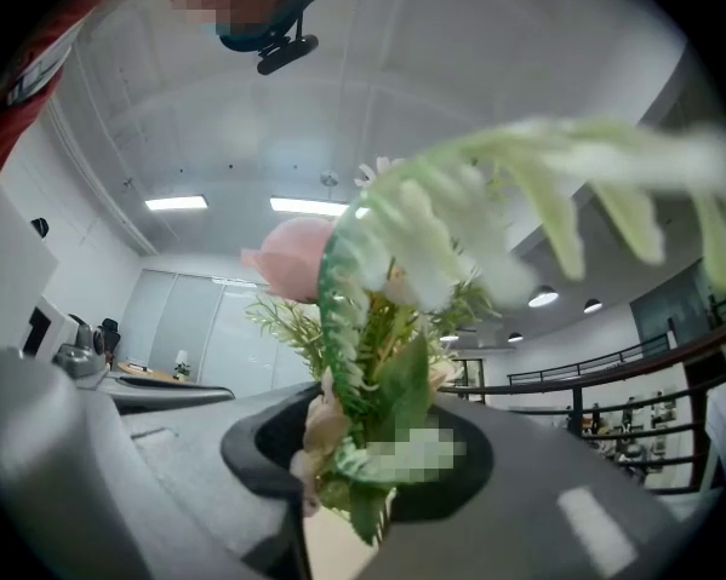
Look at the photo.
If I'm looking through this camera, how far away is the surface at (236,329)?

2.32 m

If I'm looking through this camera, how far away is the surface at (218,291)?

2.50 m

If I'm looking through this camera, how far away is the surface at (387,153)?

2.15 m

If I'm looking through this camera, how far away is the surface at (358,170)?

2.38 m

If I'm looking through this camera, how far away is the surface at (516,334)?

5.04 m

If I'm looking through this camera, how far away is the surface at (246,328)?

2.37 m

